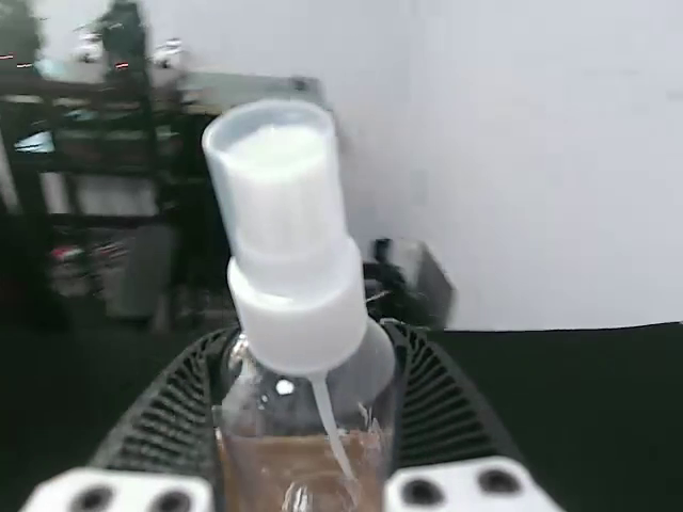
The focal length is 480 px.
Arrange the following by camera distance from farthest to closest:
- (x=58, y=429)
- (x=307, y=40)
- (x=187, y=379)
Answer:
(x=307, y=40) > (x=58, y=429) > (x=187, y=379)

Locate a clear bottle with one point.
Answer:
[304,321]

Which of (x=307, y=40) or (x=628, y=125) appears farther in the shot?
(x=307, y=40)

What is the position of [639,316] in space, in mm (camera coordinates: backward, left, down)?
(-563, -352, 77)

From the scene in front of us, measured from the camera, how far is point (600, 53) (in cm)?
56.1

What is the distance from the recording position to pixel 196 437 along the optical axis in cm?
8.9

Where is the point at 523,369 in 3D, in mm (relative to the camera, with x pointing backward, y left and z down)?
(-422, -164, 104)

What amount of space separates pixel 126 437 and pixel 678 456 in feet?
1.37

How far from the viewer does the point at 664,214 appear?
50.8cm

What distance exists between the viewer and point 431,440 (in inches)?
3.45

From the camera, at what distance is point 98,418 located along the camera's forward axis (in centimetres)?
34.6

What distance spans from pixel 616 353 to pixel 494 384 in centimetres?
13.4

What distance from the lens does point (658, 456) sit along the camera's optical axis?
0.36 m

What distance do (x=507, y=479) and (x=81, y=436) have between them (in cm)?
33.7

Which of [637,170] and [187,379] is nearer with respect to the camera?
[187,379]

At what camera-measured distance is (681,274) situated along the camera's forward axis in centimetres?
50.5

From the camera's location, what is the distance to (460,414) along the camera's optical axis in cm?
9.2

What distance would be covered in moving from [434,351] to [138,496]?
63 mm
